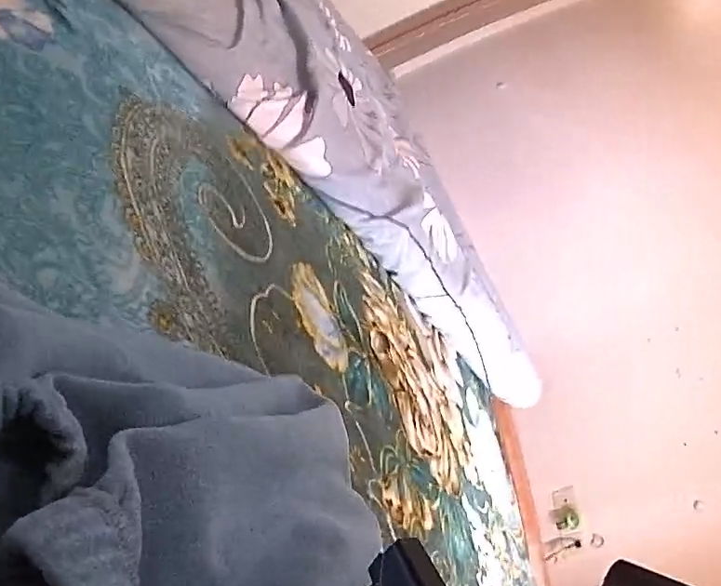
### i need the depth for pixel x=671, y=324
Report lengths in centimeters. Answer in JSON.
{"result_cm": 202}

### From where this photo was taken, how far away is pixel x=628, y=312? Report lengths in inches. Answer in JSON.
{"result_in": 84}

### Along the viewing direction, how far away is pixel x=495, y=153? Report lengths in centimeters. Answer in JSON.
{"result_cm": 279}

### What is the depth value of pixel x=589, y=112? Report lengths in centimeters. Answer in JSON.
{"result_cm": 262}

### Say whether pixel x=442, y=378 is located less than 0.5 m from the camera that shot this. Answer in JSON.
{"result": false}

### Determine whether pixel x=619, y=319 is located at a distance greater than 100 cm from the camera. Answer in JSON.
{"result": true}

